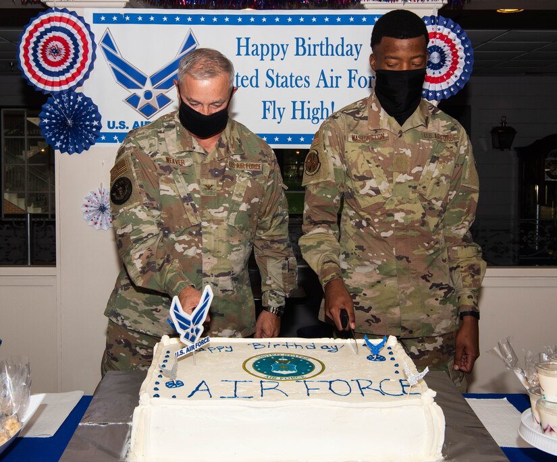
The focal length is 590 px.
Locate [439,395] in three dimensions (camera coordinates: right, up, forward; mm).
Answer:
(409, -417, 1486)

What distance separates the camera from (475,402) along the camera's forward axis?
1572mm

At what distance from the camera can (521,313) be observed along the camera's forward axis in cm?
328

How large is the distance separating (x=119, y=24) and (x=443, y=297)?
6.37 feet

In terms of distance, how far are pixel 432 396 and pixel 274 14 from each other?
2.08 meters

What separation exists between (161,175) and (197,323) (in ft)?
2.32

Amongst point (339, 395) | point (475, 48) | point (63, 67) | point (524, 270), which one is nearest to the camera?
point (339, 395)

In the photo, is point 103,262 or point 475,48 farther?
point 475,48

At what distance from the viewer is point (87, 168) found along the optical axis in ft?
9.61

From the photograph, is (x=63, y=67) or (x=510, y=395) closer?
(x=510, y=395)

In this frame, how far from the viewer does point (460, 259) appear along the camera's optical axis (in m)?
1.96

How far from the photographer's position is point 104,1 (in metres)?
2.79

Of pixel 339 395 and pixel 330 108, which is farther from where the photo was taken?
pixel 330 108

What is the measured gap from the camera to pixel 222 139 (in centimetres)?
204

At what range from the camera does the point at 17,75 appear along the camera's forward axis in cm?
853

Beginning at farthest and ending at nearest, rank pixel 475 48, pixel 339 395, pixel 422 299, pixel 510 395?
1. pixel 475 48
2. pixel 422 299
3. pixel 510 395
4. pixel 339 395

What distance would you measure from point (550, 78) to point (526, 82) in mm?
355

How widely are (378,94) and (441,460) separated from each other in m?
1.23

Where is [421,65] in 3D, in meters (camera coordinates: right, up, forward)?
(0.46, 0.53, 1.88)

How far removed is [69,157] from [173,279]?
1.55m

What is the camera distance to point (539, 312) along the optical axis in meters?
3.29

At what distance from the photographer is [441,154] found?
6.43 feet

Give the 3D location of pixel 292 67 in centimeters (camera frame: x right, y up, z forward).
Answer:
(6, 78, 279)
